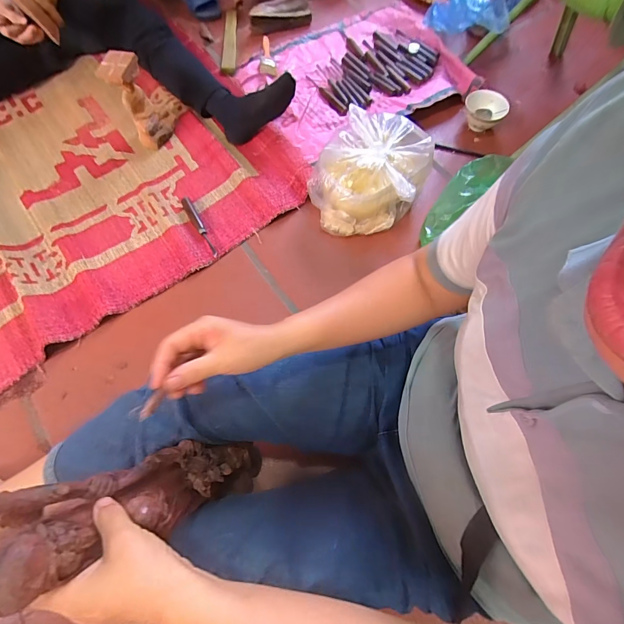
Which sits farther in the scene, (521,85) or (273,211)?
(521,85)

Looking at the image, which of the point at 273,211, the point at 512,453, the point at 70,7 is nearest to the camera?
the point at 512,453

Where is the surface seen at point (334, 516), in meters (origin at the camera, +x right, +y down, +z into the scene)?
(0.027, 0.247, 0.421)

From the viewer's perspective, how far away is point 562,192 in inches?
8.88

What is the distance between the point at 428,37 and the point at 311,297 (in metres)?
0.866

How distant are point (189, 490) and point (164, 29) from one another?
1.124 metres

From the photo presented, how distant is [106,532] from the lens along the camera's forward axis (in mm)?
277

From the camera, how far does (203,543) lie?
0.401 meters

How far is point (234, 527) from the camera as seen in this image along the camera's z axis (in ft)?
1.368

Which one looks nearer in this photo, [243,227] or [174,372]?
[174,372]

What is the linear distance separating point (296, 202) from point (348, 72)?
46.2 cm

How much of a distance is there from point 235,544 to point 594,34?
1.363 m

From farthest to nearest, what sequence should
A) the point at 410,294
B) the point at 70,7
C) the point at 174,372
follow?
the point at 70,7
the point at 410,294
the point at 174,372

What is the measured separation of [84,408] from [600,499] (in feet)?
2.464

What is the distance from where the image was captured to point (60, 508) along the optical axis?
301 mm

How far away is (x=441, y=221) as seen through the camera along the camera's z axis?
2.311ft

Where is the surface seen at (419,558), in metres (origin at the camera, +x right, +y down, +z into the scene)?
(0.117, 0.269, 0.380)

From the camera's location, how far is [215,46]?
1.049m

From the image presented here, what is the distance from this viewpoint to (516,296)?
261 millimetres

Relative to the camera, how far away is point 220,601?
0.256m

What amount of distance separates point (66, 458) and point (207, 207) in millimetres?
581

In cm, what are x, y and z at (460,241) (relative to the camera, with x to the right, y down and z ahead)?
(14.1, -6.6, 33.0)

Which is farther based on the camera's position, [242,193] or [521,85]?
[521,85]
